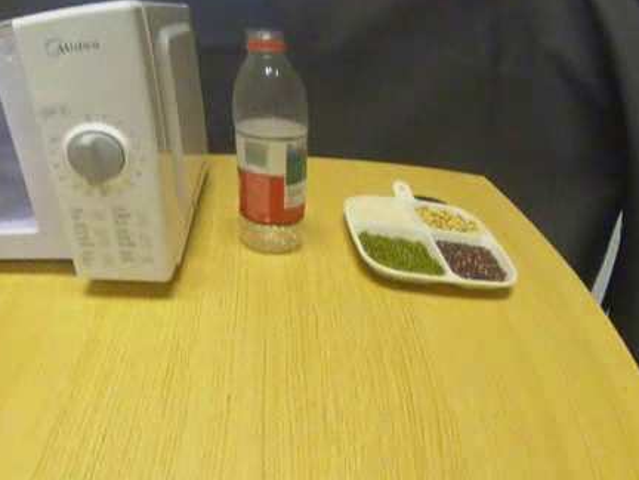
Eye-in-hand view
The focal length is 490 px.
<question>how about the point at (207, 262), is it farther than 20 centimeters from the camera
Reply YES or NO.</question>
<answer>YES</answer>
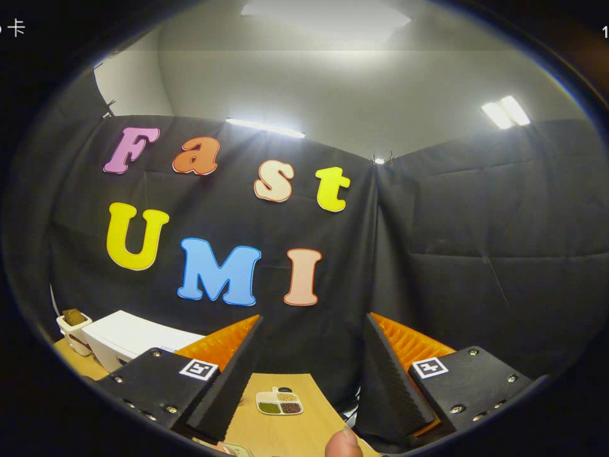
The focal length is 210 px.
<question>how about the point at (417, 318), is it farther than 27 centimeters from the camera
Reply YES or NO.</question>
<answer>YES</answer>
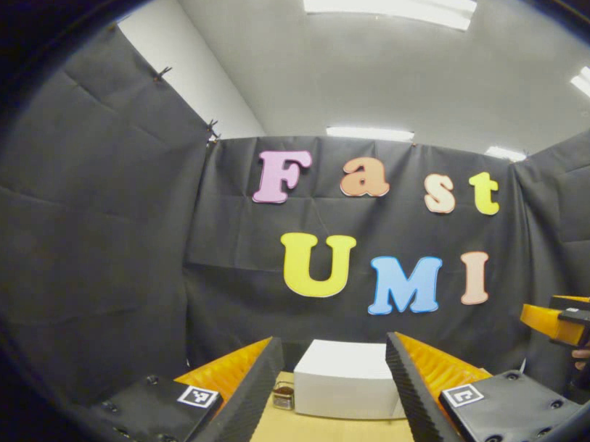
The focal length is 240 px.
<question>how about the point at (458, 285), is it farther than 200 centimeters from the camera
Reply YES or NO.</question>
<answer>NO</answer>
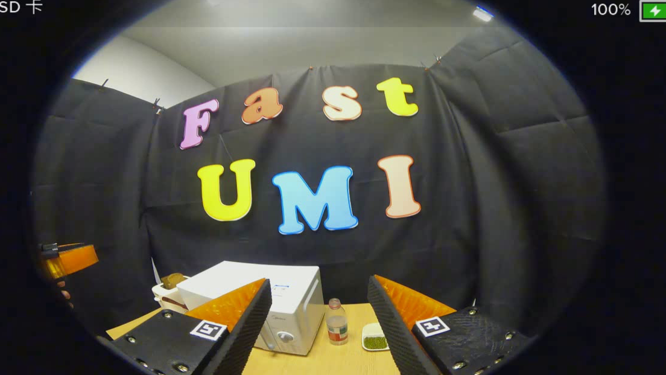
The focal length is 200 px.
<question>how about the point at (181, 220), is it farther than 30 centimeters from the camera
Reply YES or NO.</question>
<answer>YES</answer>
